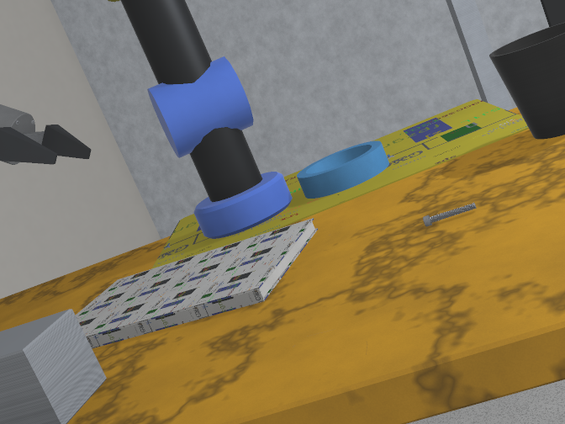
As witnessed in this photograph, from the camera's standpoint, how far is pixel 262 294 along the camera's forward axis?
58.9 centimetres

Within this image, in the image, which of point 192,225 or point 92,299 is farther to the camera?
point 192,225

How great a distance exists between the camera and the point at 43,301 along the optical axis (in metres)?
0.910

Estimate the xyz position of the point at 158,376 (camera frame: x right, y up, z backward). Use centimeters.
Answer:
(-8.1, -10.7, -52.3)

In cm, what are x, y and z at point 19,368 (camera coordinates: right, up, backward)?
(-16.3, -9.7, -49.6)

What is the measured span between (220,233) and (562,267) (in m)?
0.456

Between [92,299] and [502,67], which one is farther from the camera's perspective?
[92,299]

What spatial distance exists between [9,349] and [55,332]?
0.031 meters

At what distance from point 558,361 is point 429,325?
0.073 meters

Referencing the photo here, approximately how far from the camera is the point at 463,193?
63.9 centimetres

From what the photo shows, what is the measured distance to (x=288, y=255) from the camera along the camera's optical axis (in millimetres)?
651

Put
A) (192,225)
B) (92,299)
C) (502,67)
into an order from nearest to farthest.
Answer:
(502,67) → (92,299) → (192,225)

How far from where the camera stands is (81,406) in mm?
525

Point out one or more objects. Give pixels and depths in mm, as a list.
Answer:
- cup (552, 78): 666 mm
- book (194, 286): 658 mm
- bolt (446, 214): 589 mm

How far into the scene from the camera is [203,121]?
2.673 feet

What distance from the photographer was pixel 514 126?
2.573 feet

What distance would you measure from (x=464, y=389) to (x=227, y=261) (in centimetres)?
33.7

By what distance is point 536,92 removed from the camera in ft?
2.218
